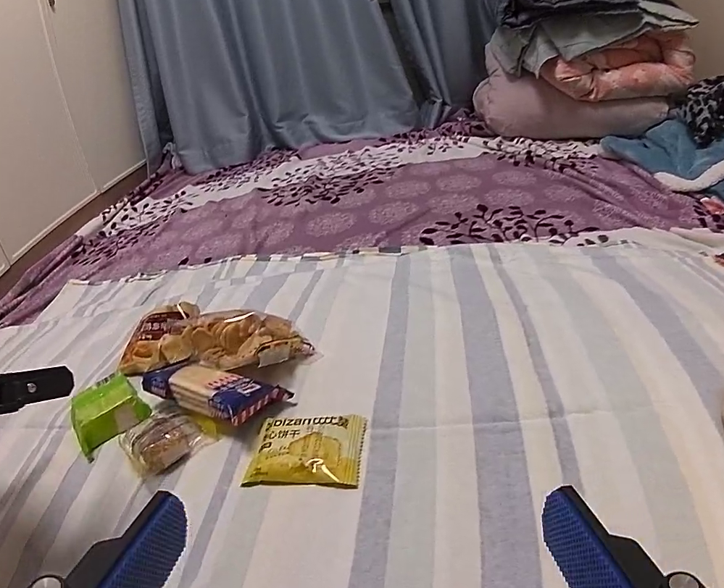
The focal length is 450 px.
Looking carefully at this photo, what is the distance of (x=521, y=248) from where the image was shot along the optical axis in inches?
20.09

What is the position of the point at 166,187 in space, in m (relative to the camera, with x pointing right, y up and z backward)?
(-0.663, 0.384, -1.403)

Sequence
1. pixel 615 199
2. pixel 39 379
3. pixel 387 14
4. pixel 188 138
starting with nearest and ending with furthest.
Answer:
pixel 39 379
pixel 615 199
pixel 387 14
pixel 188 138

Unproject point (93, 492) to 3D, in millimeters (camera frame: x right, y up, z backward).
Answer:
(-199, -136, -259)

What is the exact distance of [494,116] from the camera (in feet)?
3.874

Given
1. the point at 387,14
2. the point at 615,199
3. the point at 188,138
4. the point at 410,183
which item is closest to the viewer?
the point at 615,199

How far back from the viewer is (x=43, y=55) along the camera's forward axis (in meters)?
0.916

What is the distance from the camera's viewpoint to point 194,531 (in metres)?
0.221

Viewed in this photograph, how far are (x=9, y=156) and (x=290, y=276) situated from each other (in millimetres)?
946

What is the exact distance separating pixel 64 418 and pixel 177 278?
0.421 metres

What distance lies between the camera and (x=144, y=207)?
125.2cm

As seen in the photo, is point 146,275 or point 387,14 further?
point 387,14

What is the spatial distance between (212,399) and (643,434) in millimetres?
279

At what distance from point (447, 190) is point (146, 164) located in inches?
43.62

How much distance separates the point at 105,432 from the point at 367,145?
116.7 centimetres

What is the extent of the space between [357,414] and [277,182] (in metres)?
0.951

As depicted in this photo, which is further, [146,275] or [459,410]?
[146,275]

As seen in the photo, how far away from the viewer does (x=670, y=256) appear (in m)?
0.447

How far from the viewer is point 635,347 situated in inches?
11.56

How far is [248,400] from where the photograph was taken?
0.929 ft

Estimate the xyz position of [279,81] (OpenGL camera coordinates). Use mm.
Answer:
(-270, 719, -1356)

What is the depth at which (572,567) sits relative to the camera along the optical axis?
82mm

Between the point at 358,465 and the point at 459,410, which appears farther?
the point at 459,410
